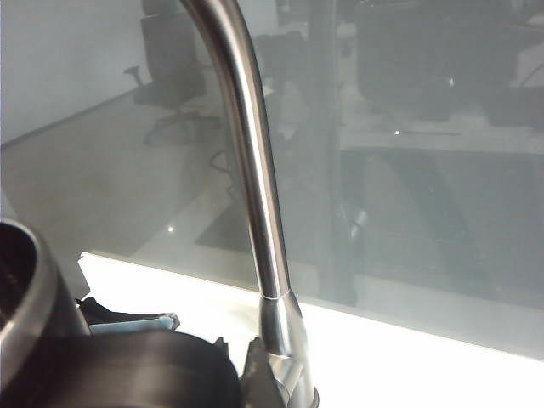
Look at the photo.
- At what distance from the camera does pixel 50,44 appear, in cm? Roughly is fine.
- approximately 37 centimeters
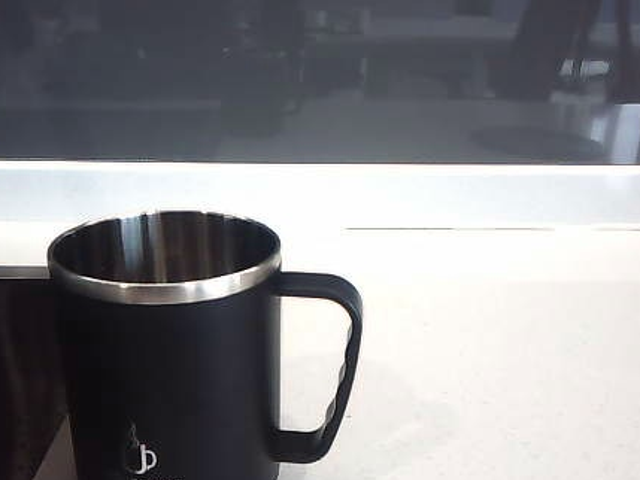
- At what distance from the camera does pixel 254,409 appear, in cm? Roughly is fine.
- approximately 24 centimeters
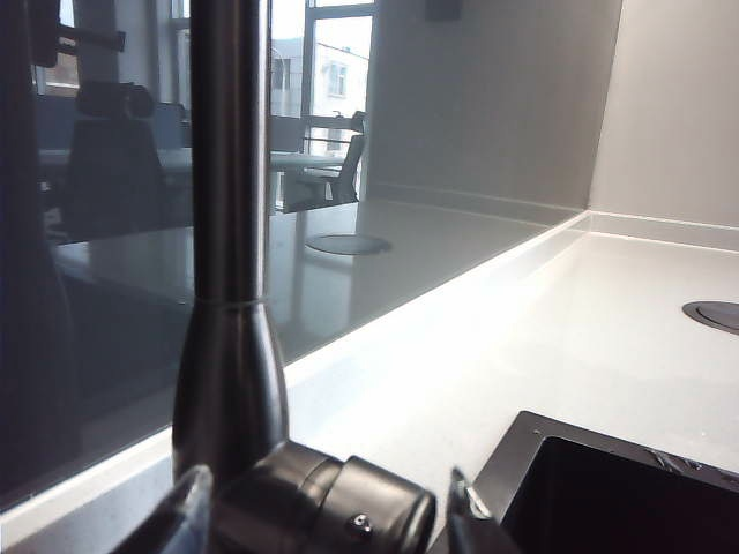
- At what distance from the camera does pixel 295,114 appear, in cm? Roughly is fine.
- approximately 31 centimeters
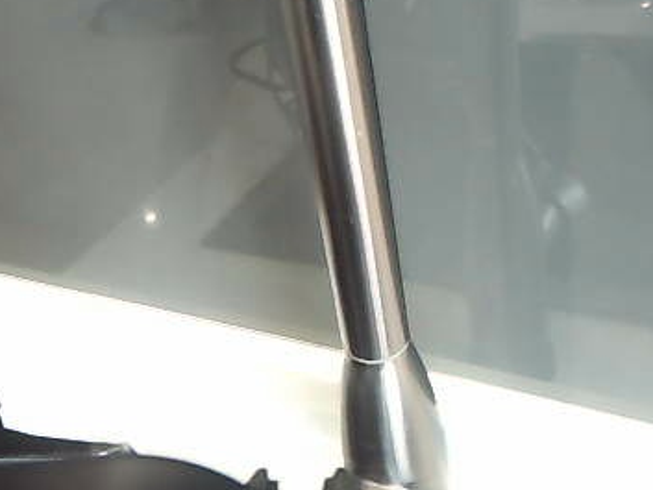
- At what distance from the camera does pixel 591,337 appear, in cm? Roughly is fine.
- approximately 35 centimeters
